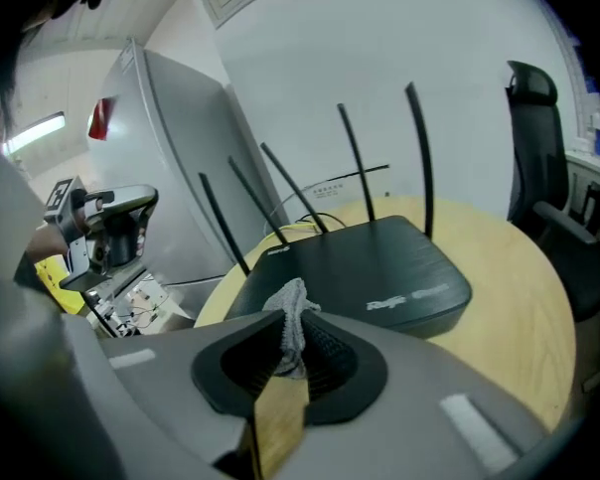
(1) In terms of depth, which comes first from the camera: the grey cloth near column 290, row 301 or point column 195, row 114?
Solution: grey cloth near column 290, row 301
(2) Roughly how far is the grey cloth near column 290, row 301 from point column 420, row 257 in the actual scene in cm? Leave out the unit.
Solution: 12.5
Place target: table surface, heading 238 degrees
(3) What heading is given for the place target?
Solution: 238 degrees
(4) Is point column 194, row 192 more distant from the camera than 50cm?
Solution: No
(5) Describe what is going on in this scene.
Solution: A gripper holds a grey cloth in front of a black router with several upright antennas on a round wooden table. Behind it are a white wall and a tall grey cabinet or fridge, with a black office chair to the right. Another handheld device is visible on the left.
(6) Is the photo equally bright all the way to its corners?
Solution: No, the corners are darkened, while the middle is well lit.
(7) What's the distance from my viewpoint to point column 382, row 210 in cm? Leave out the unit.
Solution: 32.3
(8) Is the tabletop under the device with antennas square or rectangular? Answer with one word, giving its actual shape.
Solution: Round
